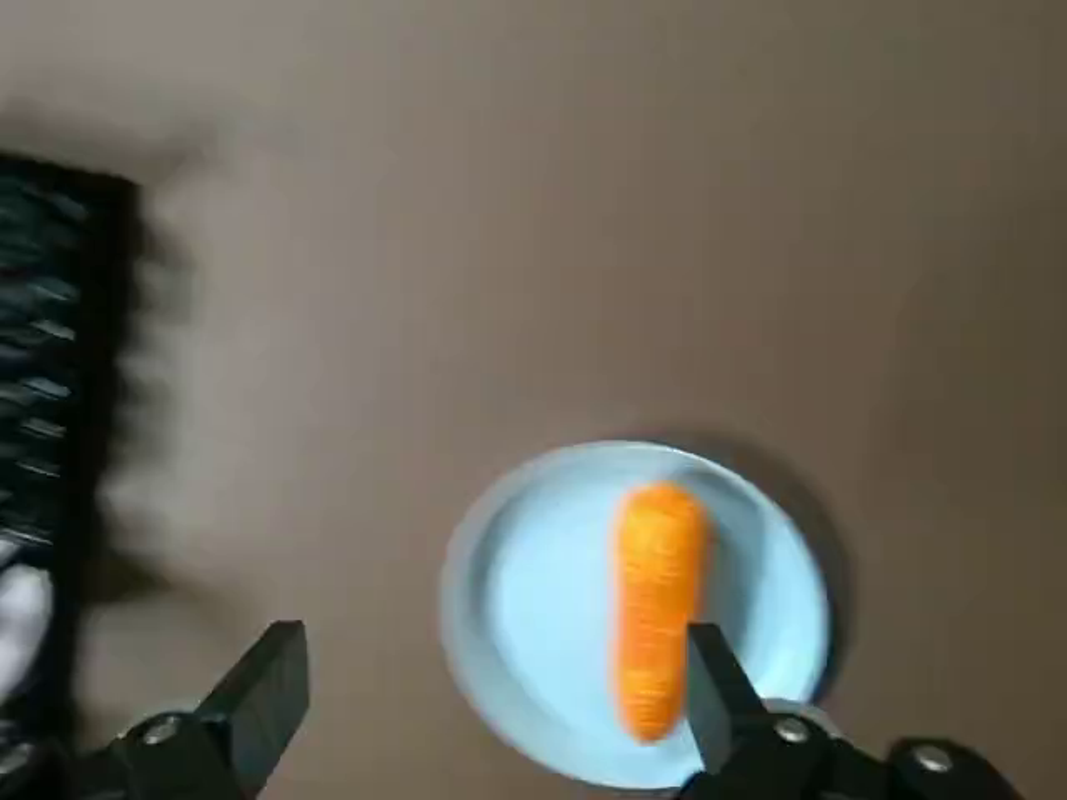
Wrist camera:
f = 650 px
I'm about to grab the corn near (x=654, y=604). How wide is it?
38 millimetres
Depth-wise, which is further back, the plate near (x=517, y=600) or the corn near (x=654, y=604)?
the plate
